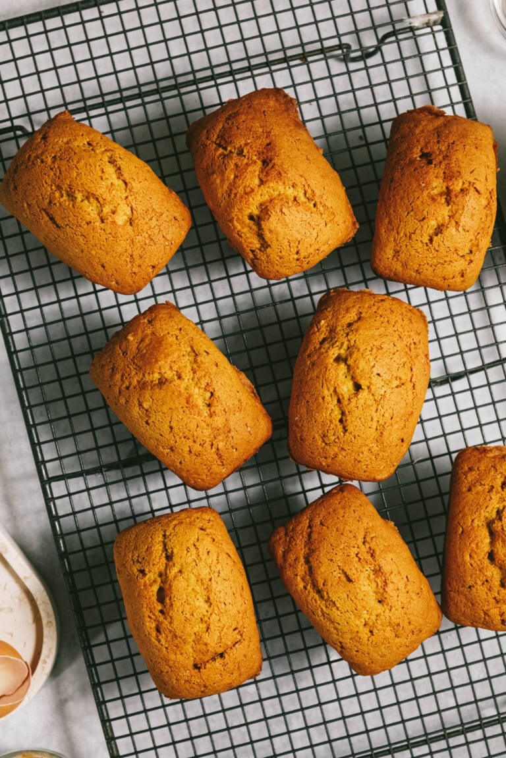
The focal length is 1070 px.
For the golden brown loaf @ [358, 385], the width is 7 centimetres.
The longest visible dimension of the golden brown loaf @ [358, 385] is 9 centimetres.
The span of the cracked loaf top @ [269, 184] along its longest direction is 9 centimetres.
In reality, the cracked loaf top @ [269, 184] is 6 centimetres wide.
